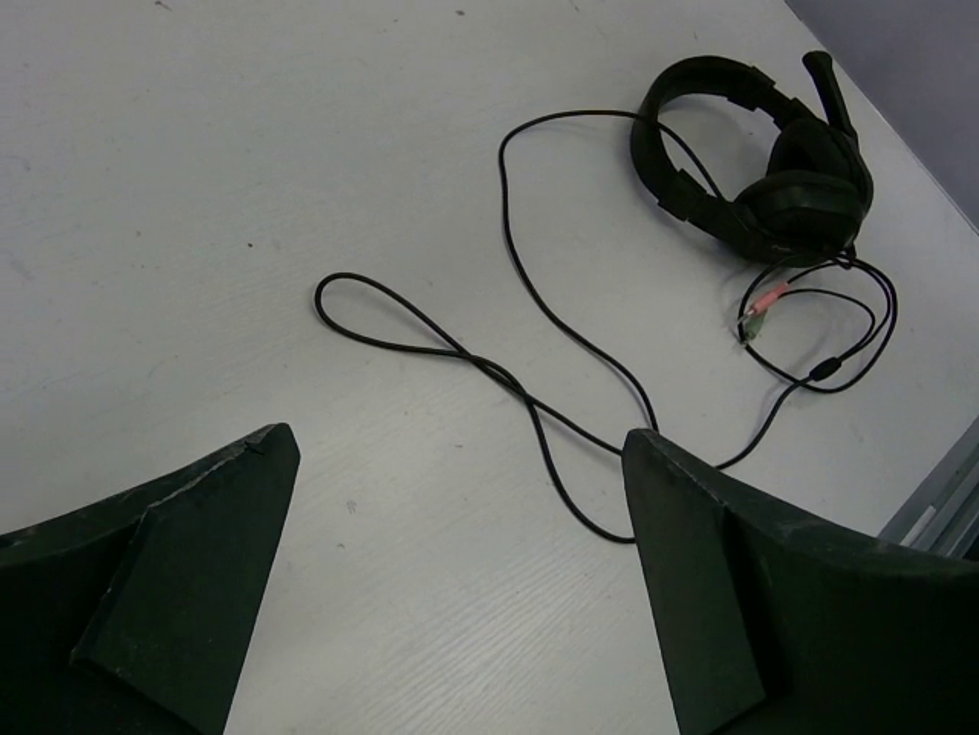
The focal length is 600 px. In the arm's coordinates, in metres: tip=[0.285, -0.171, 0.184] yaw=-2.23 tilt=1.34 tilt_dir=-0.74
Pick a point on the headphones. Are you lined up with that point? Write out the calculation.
Headphones: at (800, 215)
Going straight down, the gripper lands at: (356, 544)
Offset right in the image ~ 0.269 m
Offset up in the image ~ 0.222 m
Image right, in the arm's axes = (cos(yaw), sin(yaw)) = (cos(-2.23), sin(-2.23)) = (-0.612, -0.790)
Image up, in the arm's axes = (-sin(yaw), cos(yaw)) = (0.790, -0.612)
Move = offset right * image right + offset up * image up = 0.269 * (-0.612, -0.790) + 0.222 * (0.790, -0.612) = (0.011, -0.348) m
Goal = tip + move = (0.285, -0.171) + (0.011, -0.348) = (0.296, -0.519) m
Length of the move = sqrt(0.011**2 + (-0.348)**2) = 0.348 m
Lined up (within 0.02 m)? 0.348 >= 0.02, so no
